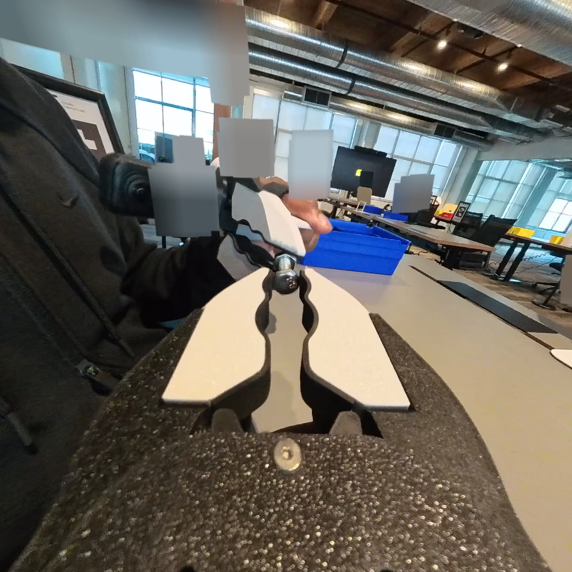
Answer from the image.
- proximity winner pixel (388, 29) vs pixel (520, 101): Pixel (388, 29)
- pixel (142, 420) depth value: 58 mm
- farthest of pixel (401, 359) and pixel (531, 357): Pixel (531, 357)
